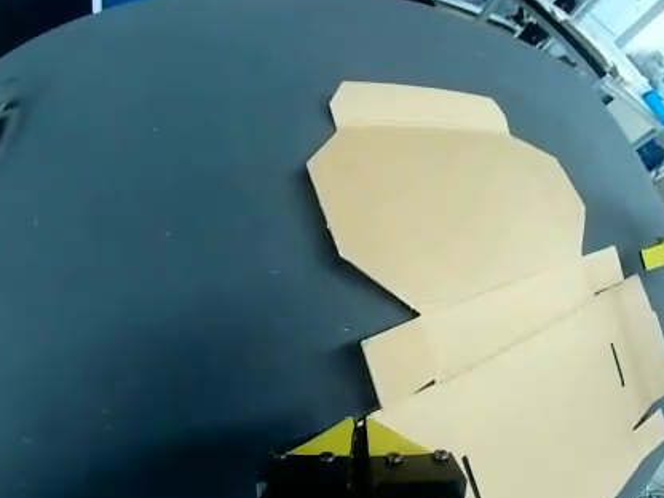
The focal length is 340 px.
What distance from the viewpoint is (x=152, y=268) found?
0.161m

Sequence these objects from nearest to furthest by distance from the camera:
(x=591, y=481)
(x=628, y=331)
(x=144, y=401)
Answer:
(x=144, y=401), (x=591, y=481), (x=628, y=331)

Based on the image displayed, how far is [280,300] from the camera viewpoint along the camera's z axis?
0.170 meters

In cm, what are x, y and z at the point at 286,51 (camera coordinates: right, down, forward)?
(-4.4, -18.1, 26.7)

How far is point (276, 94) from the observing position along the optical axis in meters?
0.237

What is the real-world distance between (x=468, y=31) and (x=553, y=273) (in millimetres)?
409

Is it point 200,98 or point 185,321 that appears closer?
point 185,321

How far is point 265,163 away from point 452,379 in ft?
0.563

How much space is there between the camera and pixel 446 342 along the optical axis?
0.179 metres

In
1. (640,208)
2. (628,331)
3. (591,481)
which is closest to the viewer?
(591,481)

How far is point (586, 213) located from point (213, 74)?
0.383 meters

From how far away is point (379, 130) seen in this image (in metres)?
0.241

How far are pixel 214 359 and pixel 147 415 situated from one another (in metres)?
0.045

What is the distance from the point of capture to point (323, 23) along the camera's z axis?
1.009 ft

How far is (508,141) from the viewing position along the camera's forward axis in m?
0.288

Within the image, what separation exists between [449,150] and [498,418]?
0.663 feet

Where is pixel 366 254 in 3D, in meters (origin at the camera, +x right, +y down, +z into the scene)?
(0.019, 0.003, 0.189)

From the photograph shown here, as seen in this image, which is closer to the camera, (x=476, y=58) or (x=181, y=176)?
(x=181, y=176)

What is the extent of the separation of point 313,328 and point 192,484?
3.99 inches

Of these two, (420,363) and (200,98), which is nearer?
(420,363)

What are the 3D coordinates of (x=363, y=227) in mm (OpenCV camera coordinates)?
(18, -13, 196)

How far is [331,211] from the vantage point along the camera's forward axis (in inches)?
7.70

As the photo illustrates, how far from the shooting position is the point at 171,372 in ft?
0.462
